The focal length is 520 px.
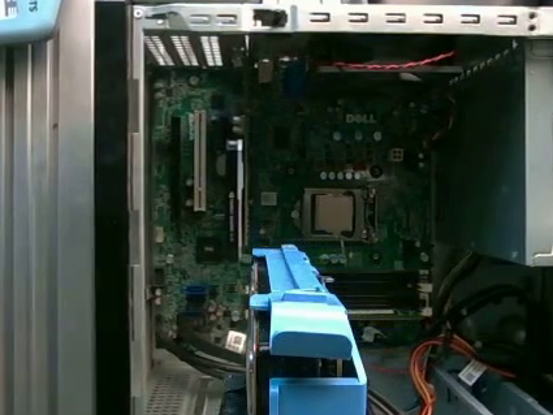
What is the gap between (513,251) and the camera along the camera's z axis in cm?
33.3

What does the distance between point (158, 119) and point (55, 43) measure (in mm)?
121

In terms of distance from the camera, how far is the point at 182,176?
1.439 feet

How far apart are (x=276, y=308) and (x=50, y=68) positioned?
419mm

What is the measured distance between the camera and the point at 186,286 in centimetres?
44.1

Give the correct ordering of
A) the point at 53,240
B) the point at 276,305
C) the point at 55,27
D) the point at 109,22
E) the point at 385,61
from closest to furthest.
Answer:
the point at 276,305
the point at 109,22
the point at 385,61
the point at 55,27
the point at 53,240

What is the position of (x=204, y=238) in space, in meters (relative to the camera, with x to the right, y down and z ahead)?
(-0.062, 0.027, 0.445)

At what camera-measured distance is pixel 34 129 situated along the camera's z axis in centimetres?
45.3

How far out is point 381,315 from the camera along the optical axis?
0.441 m

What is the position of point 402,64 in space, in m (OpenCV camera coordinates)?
(0.077, -0.088, 0.313)

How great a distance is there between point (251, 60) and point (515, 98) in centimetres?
20.1

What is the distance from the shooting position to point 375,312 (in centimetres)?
44.0

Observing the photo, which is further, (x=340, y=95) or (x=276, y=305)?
(x=340, y=95)

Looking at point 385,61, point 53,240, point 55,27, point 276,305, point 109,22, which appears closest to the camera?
point 276,305

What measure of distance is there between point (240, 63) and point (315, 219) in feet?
0.479

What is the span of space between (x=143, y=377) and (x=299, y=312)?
0.700 ft

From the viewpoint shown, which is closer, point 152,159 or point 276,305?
point 276,305

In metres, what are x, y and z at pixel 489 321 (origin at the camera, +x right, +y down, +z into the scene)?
(0.194, 0.104, 0.475)

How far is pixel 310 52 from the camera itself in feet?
1.049

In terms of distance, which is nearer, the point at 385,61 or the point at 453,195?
the point at 385,61

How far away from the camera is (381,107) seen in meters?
0.451

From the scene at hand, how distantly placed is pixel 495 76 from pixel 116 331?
297mm

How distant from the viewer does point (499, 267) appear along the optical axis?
1.547 ft
